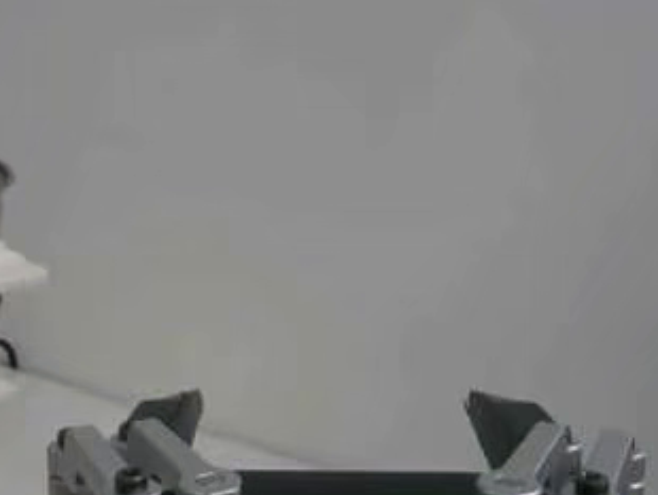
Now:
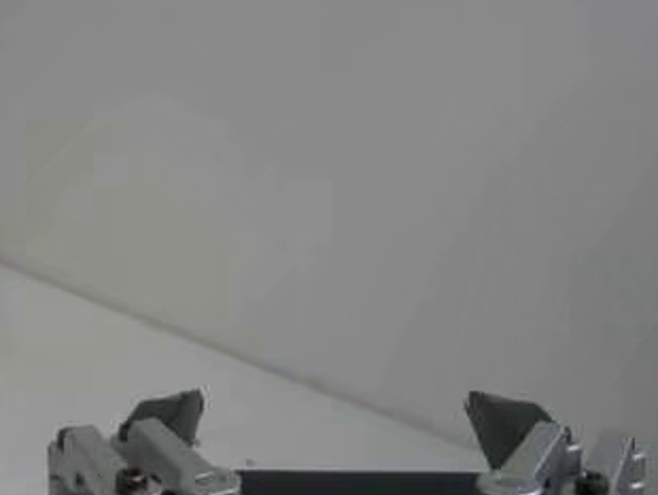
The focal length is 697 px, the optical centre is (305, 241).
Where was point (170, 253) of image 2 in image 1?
[221, 361]
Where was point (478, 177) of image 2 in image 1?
[513, 267]
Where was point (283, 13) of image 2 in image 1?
[309, 128]
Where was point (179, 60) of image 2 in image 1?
[214, 179]
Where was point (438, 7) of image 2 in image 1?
[457, 110]
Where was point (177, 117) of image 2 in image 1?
[216, 233]
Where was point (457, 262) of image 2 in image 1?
[500, 350]
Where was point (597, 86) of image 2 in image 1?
[620, 172]
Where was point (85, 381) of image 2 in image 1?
out of view
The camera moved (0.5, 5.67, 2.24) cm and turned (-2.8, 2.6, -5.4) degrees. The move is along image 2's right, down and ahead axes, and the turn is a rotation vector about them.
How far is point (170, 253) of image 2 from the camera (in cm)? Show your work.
Same point in image 1: (221, 361)
Lens distortion: small
Without the rotation = (221, 361) rotated by (2.8, -2.6, 5.4) degrees = (180, 317)
Parallax in y = 317 - 253 = 64 px
Pixels from centre = 317 - 241 = 76 px
Depth = (focal length * move down - pixels from centre * move ahead) / parallax = (697 * 5.67 - 76 * 2.24) / 64 = (3951.99 - 170.24) / 64 = 3781.75 / 64 = 59.1 cm
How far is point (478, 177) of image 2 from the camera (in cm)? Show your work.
Same point in image 1: (513, 267)
Lens distortion: small
Without the rotation = (513, 267) rotated by (2.8, -2.6, 5.4) degrees = (477, 251)
Parallax in y = 251 - 177 = 74 px
Pixels from centre = 251 - 241 = 10 px
Depth = (focal length * move down - pixels from centre * move ahead) / parallax = (697 * 5.67 - 10 * 2.24) / 74 = (3951.99 - 22.4) / 74 = 3929.59 / 74 = 53.1 cm
